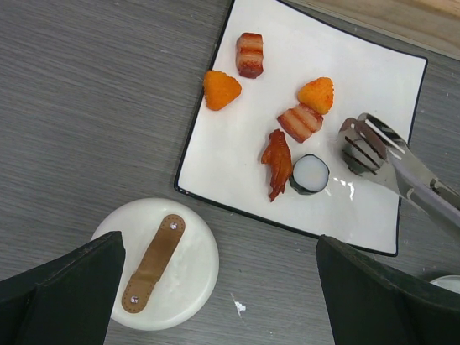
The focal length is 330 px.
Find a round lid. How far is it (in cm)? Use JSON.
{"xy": [185, 285], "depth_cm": 26.3}
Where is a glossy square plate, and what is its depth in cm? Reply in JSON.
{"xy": [378, 79], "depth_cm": 33.8}
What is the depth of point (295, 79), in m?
0.320
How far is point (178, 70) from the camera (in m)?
0.309
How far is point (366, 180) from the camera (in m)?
0.320
